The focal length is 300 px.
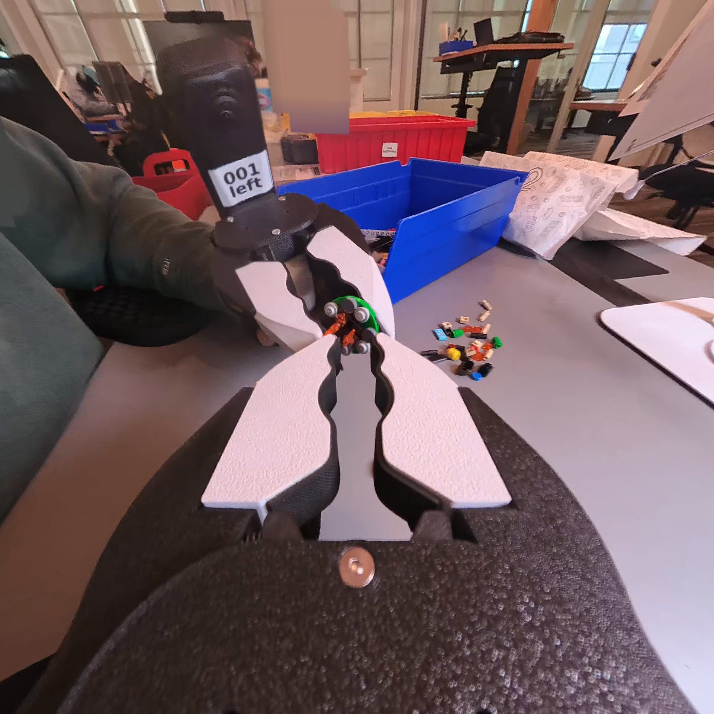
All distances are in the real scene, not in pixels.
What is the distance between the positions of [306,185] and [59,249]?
0.952ft

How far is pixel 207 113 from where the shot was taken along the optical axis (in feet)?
0.509

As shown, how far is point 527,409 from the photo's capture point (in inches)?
9.35

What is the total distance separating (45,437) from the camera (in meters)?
0.214

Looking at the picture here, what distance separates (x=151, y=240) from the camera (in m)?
0.331

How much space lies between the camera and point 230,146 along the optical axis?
17.5 centimetres

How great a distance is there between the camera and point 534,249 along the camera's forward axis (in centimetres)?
43.4

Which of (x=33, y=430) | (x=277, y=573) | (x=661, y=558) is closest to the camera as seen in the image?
(x=277, y=573)

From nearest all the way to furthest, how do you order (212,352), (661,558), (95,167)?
(661,558) → (212,352) → (95,167)

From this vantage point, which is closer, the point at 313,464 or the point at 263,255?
the point at 313,464

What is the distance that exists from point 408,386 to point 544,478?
4.2cm

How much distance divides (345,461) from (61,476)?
194mm

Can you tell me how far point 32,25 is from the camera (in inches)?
144.24

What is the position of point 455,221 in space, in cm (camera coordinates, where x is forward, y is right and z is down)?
(34.9, 11.5, -15.8)

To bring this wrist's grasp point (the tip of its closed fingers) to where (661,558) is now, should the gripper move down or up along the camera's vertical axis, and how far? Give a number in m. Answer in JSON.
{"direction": "down", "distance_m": 0.116}

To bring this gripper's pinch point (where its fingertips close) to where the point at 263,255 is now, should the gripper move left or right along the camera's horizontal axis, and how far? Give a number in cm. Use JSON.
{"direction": "left", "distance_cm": 6.0}

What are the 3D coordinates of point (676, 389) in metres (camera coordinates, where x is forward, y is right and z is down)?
(0.249, 0.265, 0.027)

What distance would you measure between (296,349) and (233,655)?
0.403ft

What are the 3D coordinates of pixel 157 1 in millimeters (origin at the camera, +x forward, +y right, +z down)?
(4165, -2774, -4941)

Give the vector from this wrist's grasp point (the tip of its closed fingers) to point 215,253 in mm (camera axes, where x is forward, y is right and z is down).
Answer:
(50, -92, -59)

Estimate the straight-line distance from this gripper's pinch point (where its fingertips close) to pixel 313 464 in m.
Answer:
0.081

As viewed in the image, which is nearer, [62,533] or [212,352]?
[62,533]

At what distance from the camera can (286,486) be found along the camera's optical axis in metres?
0.066

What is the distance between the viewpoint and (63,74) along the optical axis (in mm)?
3192

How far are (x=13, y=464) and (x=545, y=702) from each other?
282 millimetres

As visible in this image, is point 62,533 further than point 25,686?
Yes

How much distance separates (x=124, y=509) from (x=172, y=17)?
5.707 m
